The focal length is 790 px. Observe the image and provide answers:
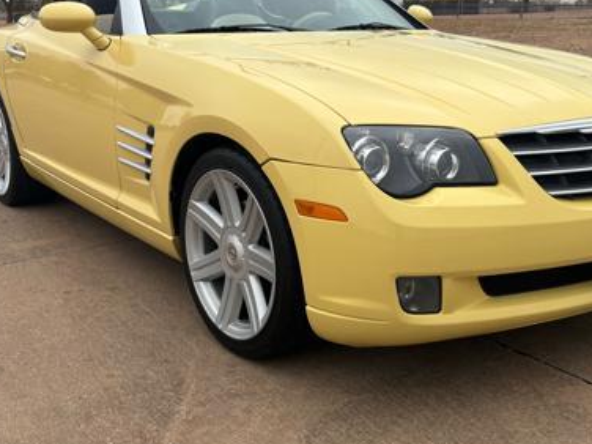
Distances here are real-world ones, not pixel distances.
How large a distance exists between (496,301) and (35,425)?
1.41 m

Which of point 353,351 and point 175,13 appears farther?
point 175,13

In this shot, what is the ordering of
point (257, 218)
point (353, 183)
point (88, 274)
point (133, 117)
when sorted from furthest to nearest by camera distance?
point (88, 274) > point (133, 117) > point (257, 218) > point (353, 183)

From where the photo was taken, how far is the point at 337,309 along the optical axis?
2.28 metres

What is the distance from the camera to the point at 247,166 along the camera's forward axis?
8.11 feet

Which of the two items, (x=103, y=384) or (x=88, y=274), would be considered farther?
(x=88, y=274)

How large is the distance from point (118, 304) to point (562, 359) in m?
1.76

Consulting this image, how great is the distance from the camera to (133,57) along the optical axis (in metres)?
3.13

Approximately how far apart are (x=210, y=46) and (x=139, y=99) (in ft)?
1.11

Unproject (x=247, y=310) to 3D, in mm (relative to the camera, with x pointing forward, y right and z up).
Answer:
(2719, -162, -304)

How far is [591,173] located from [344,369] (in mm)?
1027

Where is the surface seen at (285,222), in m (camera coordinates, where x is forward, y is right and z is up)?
(2.37, -0.03, 0.00)

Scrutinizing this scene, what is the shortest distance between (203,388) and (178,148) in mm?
828

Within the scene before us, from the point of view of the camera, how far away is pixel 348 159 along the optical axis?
2.16 m

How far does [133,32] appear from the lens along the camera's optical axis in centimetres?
329

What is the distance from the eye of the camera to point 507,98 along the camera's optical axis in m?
2.44

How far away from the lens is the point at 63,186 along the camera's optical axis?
3890 millimetres

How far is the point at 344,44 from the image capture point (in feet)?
10.3

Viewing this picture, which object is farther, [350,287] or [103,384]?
[103,384]

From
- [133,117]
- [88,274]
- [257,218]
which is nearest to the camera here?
[257,218]

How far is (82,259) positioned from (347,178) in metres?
2.09

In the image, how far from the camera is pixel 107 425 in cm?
238

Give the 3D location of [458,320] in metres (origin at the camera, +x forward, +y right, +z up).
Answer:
(2.21, 0.46, -0.28)
